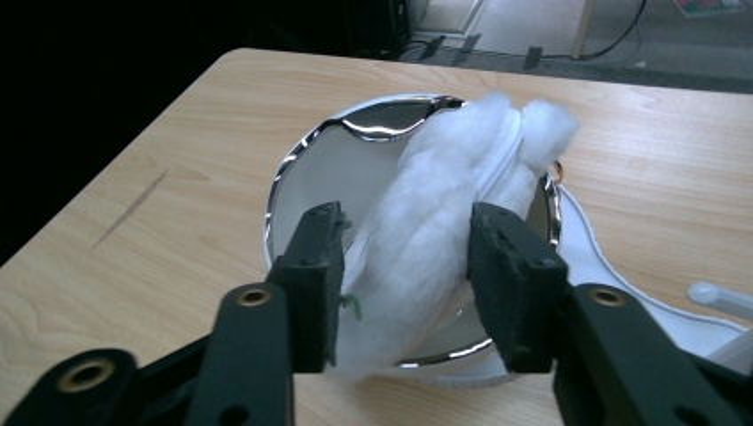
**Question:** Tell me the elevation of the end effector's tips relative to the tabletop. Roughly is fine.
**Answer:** 131 mm

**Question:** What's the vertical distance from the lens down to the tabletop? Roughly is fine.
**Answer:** 226 mm

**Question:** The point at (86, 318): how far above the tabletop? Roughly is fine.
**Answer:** 0 mm

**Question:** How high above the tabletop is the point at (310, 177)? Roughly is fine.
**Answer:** 90 mm

